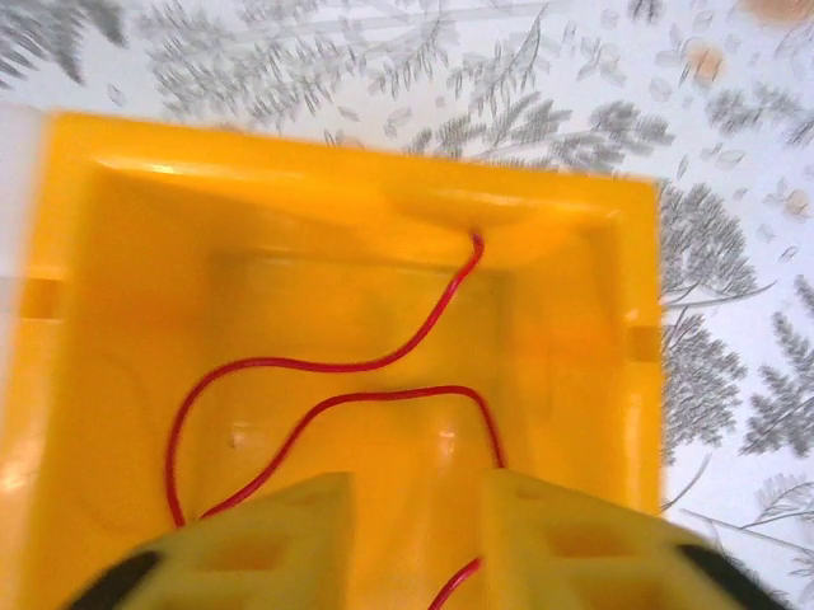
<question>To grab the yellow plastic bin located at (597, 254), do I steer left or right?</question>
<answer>right</answer>
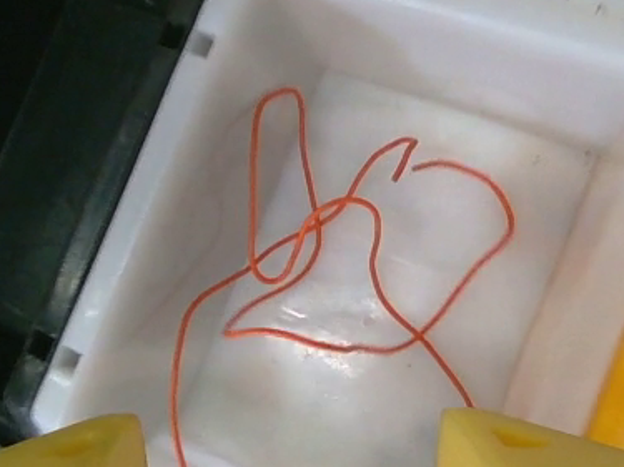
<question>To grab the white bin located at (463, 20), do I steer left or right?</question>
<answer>right</answer>
